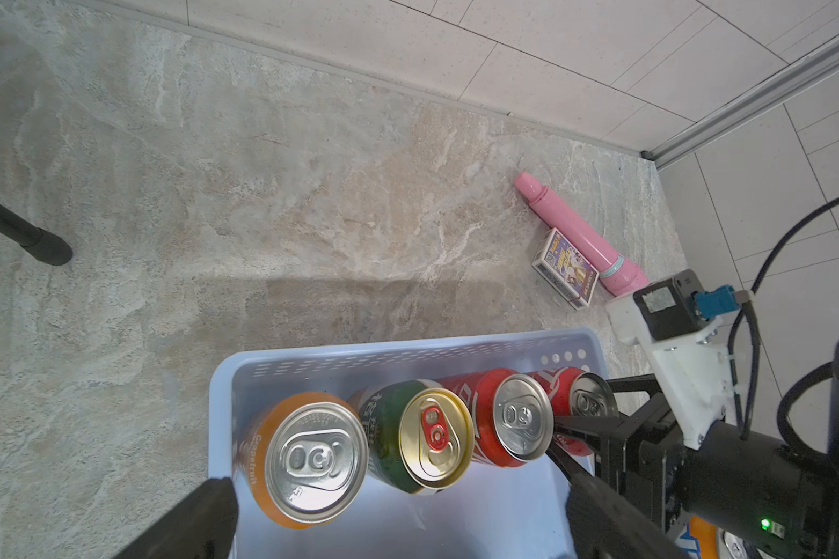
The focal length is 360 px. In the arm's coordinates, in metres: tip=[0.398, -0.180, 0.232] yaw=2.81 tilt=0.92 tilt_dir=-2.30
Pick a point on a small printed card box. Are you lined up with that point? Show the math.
Small printed card box: pixel (564, 270)
Where the gripper would land if lowered straight down: (312, 461)
Offset right in the picture: about 0.316 m
Offset up in the picture: about 0.185 m
Picture right, in the arm's axes = (cos(yaw), sin(yaw)) = (cos(2.81), sin(2.81)) = (-0.946, 0.326)
Picture up, in the arm's axes = (-sin(yaw), cos(yaw)) = (-0.326, -0.946)
Move = offset right * picture right + offset up * picture up = 0.316 * (-0.946, 0.326) + 0.185 * (-0.326, -0.946) = (-0.359, -0.072) m
New position = tip + move = (0.398, -0.180) + (-0.359, -0.072) = (0.039, -0.252) m
Length of the move = sqrt((-0.359)^2 + (-0.072)^2) = 0.366 m
Lined up (within 0.02 m)? 0.366 >= 0.02, so no
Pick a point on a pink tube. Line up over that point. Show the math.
Pink tube: pixel (572, 225)
Where the gripper would land if lowered straight down: (312, 461)
Offset right in the picture: about 0.325 m
Offset up in the picture: about 0.238 m
Picture right, in the arm's axes = (cos(yaw), sin(yaw)) = (cos(2.81), sin(2.81)) = (-0.946, 0.326)
Picture up, in the arm's axes = (-sin(yaw), cos(yaw)) = (-0.326, -0.946)
Move = offset right * picture right + offset up * picture up = 0.325 * (-0.946, 0.326) + 0.238 * (-0.326, -0.946) = (-0.385, -0.119) m
New position = tip + move = (0.398, -0.180) + (-0.385, -0.119) = (0.013, -0.299) m
Length of the move = sqrt((-0.385)^2 + (-0.119)^2) = 0.403 m
Lined up to begin with (within 0.02 m)? 0.403 >= 0.02, so no
